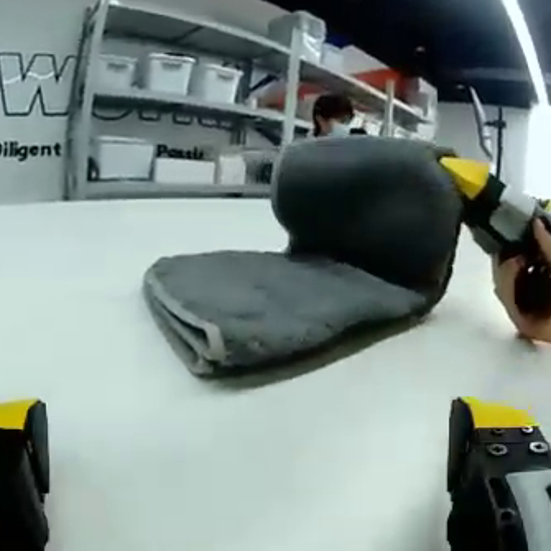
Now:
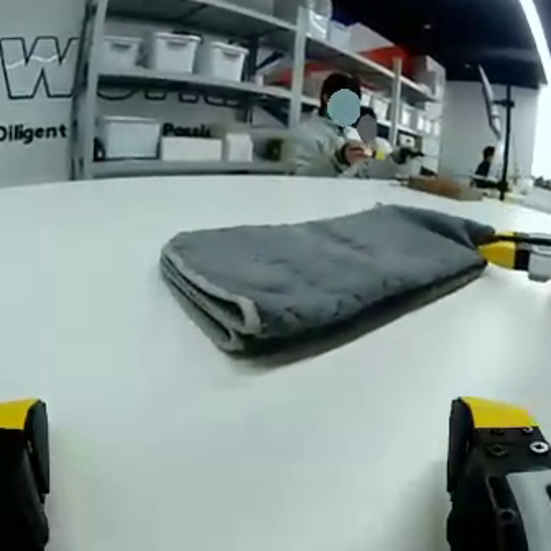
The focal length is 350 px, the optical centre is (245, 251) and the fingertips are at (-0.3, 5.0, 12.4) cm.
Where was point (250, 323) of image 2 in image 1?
[214, 350]
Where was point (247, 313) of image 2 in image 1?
[212, 340]
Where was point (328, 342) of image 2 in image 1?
[303, 367]
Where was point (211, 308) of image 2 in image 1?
[184, 333]
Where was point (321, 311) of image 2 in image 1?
[289, 339]
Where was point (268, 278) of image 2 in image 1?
[241, 305]
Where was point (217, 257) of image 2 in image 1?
[195, 283]
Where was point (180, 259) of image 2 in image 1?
[158, 284]
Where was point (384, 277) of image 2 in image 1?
[358, 303]
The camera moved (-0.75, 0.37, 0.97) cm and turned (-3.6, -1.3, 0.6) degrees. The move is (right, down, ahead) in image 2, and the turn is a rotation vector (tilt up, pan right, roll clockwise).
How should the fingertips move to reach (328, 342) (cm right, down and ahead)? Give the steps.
Match in image 1: (303, 367)
Lens distortion: small
With the camera's turn undone = (303, 367) rotated by (3.6, 1.3, -0.6) degrees = (311, 343)
Parallax in x = 311 - 328 = -17 px
Pixels from centre = 311 - 245 = 66 px
Depth = (focal length * move right - pixels from centre * move ahead) / parallax = (350 * (-0.75) - 66 * 0.97) / (-17) = (-262.5 - 64.02) / (-17) = -326.52 / (-17) = 19.2 cm
Right of the camera ≈ 4.7 cm
Down from the camera ≈ 5.2 cm
From the fingertips = (right, down, depth) - fingertips = (4.7, 5.2, 19.2) - (-0.3, 5.0, 12.4) = (5.0, 0.2, 6.8) cm
Is that point where the fingertips would close? no
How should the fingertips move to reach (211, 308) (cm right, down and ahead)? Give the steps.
Match in image 1: (184, 333)
Lens distortion: too large to triangulate
Depth by eye ≈ 20.0 cm
Right of the camera = (x - centre x) * depth / focal length = (211 - 245) * 20.0 / 350 = -1.9 cm
Down from the camera = (y - centre y) * depth / focal length = (308 - 251) * 20.0 / 350 = 3.3 cm
From the fingertips = (right, down, depth) - fingertips = (-1.9, 3.3, 20.0) - (-0.3, 5.0, 12.4) = (-1.6, -1.7, 7.6) cm
Is that point where the fingertips would close? no
